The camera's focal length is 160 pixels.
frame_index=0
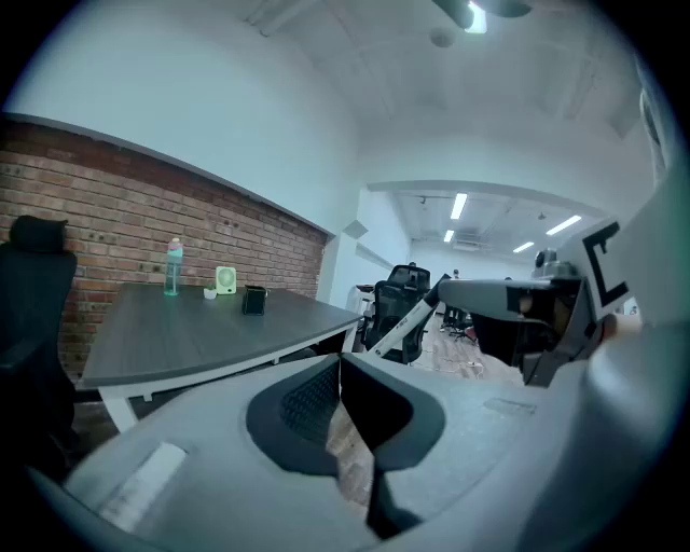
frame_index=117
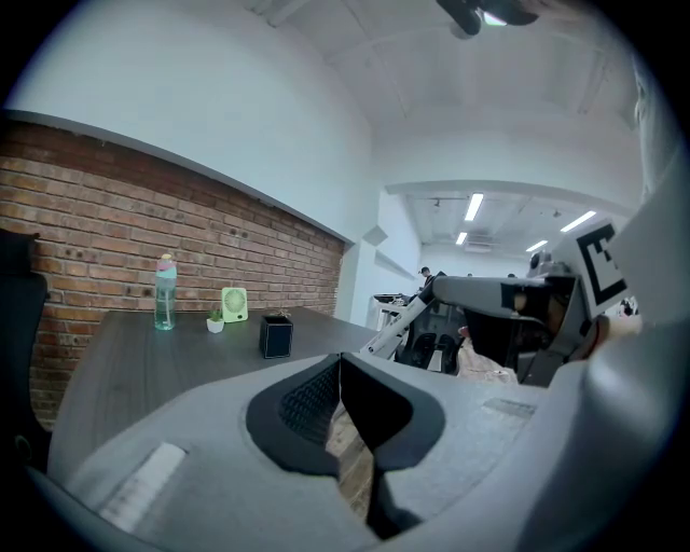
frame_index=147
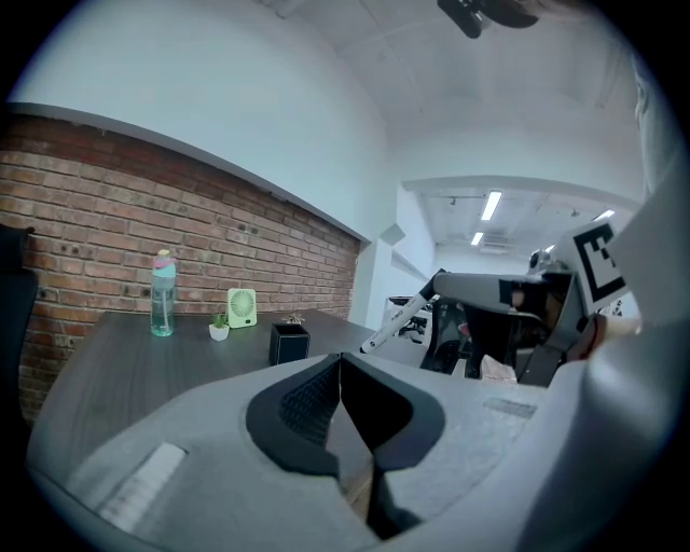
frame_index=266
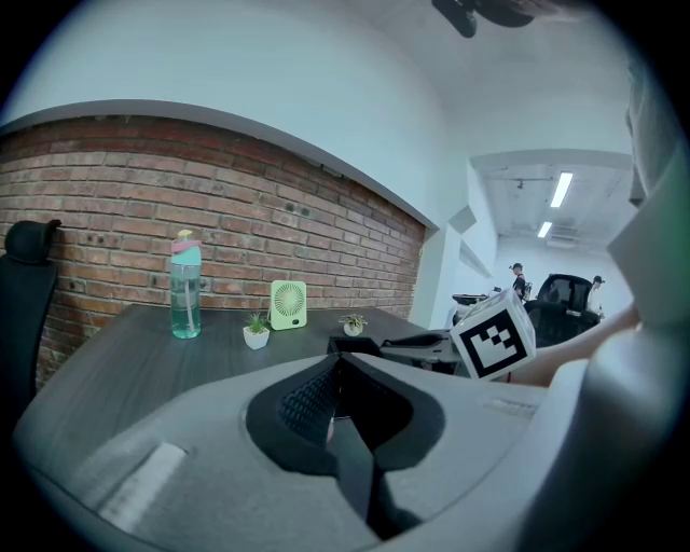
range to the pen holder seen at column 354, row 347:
0.3 m
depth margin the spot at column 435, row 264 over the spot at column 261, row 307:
0.6 m
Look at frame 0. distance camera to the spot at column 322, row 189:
1.5 m
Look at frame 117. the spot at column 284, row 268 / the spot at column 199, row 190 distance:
0.7 m
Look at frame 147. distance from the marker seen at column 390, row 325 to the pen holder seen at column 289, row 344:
0.3 m
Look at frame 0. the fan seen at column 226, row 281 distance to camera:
0.9 m
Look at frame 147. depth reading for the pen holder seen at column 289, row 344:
0.4 m
